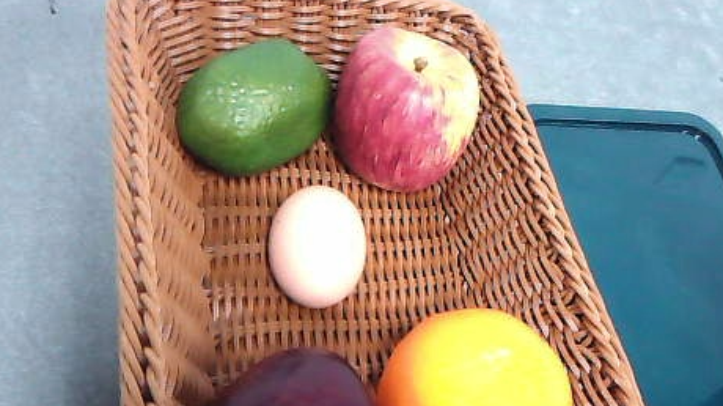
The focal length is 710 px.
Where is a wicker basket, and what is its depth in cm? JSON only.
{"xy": [484, 238], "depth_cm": 36.4}
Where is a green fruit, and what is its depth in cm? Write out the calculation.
Pixel: (253, 107)
Opposite edges: (183, 143), (324, 72)
Size in the image = √((324 − 183)² + (143 − 72)²) = 158 px
Physical size ≈ 7.5 cm
Distance = focal length × physical size / size in the image = 710 × 7.5 / 158 = 33.7 cm
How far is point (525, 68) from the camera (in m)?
0.492
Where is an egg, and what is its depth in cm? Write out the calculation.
Pixel: (316, 230)
Opposite edges: (316, 186), (316, 307)
Size in the image = 307 − 186 = 121 px
Physical size ≈ 5.5 cm
Distance = focal length × physical size / size in the image = 710 × 5.5 / 121 = 32.3 cm
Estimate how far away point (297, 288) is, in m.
0.313
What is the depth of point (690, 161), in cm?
48.3
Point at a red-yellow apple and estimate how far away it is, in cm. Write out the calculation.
Pixel: (407, 99)
Opposite edges: (379, 184), (428, 38)
Size in the image = √((428 − 379)² + (184 − 38)²) = 154 px
Physical size ≈ 7.5 cm
Distance = focal length × physical size / size in the image = 710 × 7.5 / 154 = 34.6 cm
